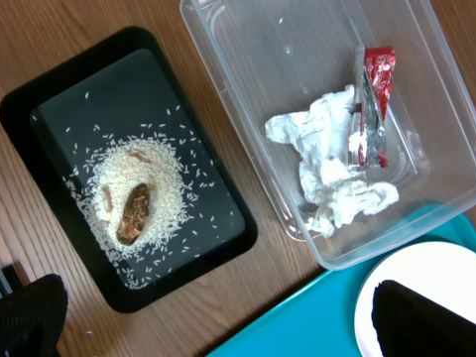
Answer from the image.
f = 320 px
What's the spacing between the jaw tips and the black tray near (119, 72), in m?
0.335 metres
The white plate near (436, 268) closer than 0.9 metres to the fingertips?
Yes
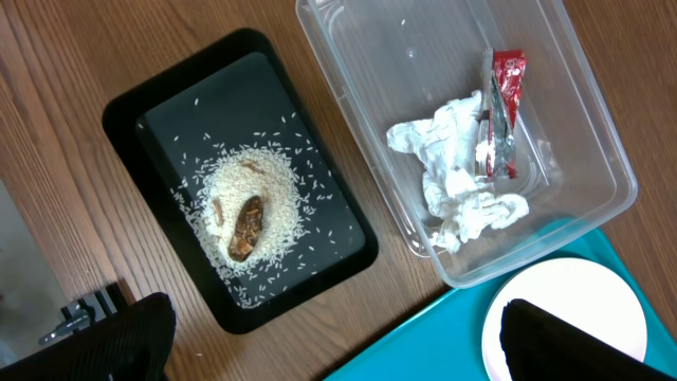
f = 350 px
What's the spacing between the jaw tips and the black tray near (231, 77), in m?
0.335 metres
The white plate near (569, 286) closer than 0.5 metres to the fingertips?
Yes
